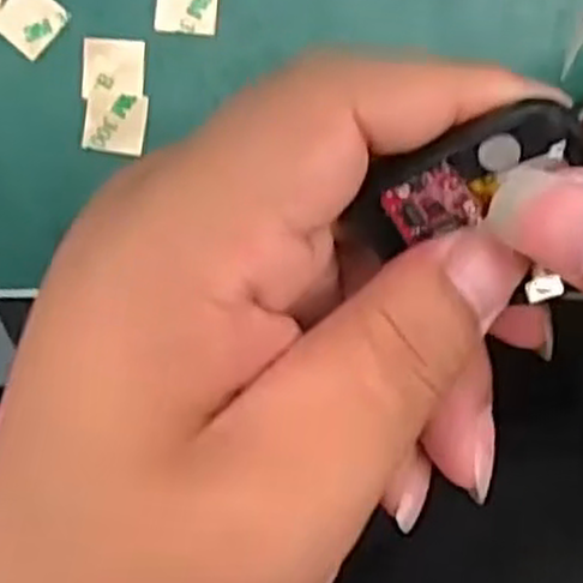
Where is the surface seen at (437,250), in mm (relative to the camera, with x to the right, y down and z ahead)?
(26, -8, 169)

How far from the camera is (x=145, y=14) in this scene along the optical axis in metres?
0.23

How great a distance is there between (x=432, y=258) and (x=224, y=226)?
0.04m

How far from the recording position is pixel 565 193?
0.15 m

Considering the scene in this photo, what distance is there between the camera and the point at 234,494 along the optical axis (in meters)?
0.15

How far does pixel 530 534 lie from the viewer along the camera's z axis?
0.24 meters

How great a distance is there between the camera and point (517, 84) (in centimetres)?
15.6

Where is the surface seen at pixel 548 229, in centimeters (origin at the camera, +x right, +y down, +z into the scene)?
(4.3, -1.0, 15.6)

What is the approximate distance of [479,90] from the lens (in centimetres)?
15.5

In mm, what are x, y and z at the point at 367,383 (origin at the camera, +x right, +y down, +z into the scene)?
(12, 14, 156)

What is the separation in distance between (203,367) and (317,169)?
1.38 inches

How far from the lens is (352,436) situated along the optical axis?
15.5cm

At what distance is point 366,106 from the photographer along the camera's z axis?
0.15m

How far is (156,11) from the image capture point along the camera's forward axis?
234 mm
